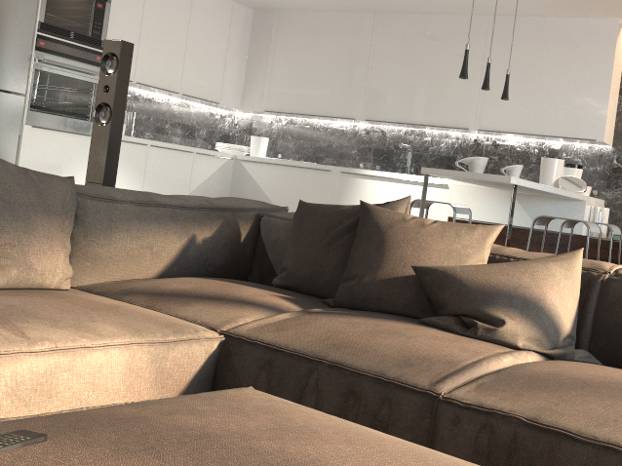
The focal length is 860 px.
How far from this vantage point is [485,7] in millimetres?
7149

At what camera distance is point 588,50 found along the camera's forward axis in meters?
6.98

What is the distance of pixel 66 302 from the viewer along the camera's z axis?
220 centimetres

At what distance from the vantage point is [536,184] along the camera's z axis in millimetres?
5388

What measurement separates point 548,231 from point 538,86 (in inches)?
51.8

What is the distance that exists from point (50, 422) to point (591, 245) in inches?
234

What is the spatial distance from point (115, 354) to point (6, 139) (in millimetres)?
4500

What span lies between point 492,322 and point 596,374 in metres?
0.35

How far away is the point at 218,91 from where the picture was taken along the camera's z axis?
8.41 meters

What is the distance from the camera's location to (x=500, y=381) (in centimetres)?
190

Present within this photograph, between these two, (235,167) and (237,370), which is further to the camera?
(235,167)

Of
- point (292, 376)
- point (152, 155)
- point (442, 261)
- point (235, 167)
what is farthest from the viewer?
point (235, 167)

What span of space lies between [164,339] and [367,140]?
21.1 ft

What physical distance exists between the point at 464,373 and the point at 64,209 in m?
1.26

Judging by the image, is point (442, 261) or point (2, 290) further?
point (442, 261)

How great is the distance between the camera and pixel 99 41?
6.67m

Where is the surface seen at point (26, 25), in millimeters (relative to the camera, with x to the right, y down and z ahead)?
(-1980, -1451, 6073)

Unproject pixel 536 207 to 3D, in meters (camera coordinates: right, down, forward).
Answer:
(1.83, -0.21, 6.83)

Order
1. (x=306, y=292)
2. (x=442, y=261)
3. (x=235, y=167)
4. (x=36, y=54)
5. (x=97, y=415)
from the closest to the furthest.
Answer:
1. (x=97, y=415)
2. (x=442, y=261)
3. (x=306, y=292)
4. (x=36, y=54)
5. (x=235, y=167)

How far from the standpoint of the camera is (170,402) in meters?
1.47

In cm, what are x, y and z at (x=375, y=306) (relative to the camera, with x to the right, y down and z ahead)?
(19, 22, 258)

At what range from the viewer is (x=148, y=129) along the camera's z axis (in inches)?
320

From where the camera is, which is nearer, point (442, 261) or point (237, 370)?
point (237, 370)
